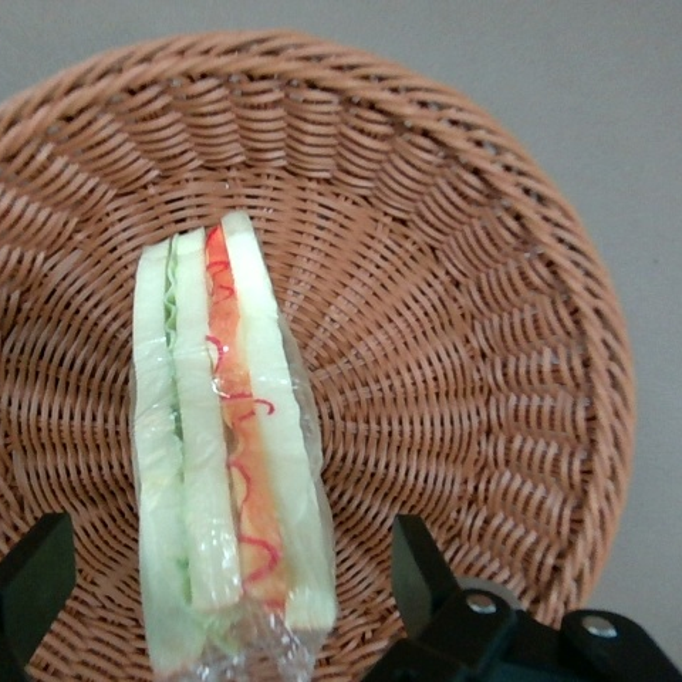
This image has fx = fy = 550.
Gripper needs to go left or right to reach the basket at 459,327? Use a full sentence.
With respect to the fingers, the basket at 459,327 is located on the right.
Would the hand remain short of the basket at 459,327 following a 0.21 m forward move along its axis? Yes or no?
No.
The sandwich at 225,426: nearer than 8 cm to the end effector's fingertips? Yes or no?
Yes.
